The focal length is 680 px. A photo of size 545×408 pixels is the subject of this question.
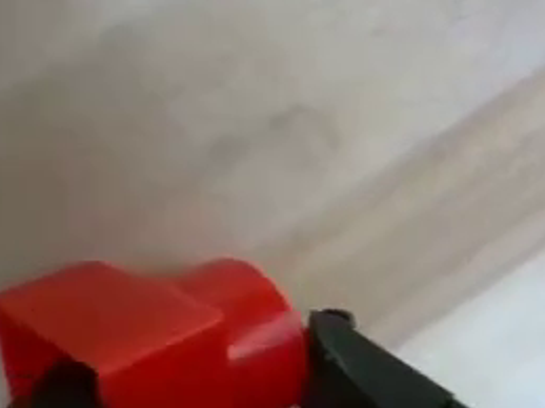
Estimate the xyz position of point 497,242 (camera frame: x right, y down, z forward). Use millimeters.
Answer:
(35, 6, 117)

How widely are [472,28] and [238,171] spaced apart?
43 mm

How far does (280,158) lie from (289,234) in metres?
0.01

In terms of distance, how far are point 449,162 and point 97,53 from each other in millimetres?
55

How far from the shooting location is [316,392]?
0.09 m

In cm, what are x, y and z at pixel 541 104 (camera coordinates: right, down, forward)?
(4.0, -1.5, 11.3)

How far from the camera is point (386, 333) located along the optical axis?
4.44 inches

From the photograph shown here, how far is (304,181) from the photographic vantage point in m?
0.10

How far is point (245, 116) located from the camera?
0.10 m

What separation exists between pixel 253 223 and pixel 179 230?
11mm

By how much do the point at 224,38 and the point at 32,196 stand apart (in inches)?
1.38

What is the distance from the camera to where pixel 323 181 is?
10.3cm

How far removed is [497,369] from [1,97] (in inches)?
3.65

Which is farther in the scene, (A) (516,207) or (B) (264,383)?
(A) (516,207)

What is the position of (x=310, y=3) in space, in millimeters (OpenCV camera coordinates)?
(5, -29, 100)

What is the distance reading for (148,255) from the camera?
98mm

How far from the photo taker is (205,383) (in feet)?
0.26

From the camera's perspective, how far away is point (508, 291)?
0.12m

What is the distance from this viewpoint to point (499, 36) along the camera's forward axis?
113 mm

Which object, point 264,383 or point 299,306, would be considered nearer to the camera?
point 264,383
